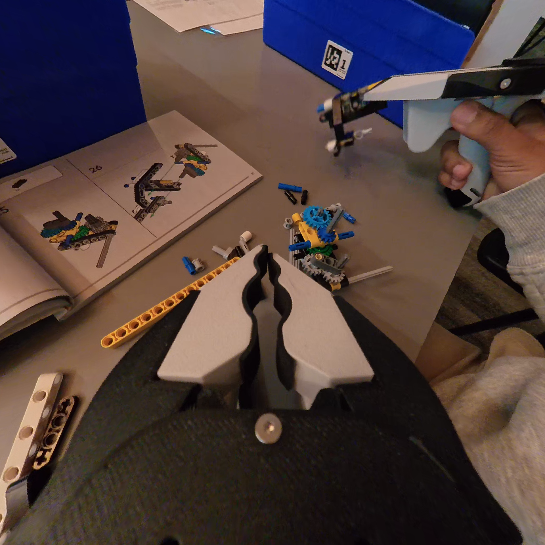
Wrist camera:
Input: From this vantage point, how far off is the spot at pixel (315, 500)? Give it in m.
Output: Approximately 0.041 m.
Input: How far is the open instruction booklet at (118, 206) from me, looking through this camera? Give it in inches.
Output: 7.3 in or so.
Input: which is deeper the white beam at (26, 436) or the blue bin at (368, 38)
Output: The blue bin is farther.
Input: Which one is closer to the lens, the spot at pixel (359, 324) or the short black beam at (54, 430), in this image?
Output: The spot at pixel (359, 324) is in front.
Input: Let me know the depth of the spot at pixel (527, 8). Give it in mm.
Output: 234 mm from the camera.
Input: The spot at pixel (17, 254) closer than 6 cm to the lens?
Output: No
